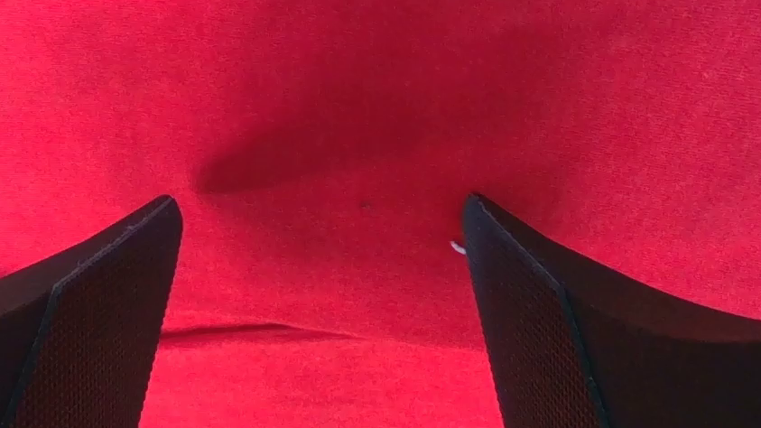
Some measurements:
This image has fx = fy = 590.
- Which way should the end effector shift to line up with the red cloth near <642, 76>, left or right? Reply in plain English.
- In this image, the red cloth near <642, 76> sits on the gripper's right.
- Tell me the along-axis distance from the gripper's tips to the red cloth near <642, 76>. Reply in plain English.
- Along the tool axis, the red cloth near <642, 76> sits beyond the tool tip by 0.3 in.
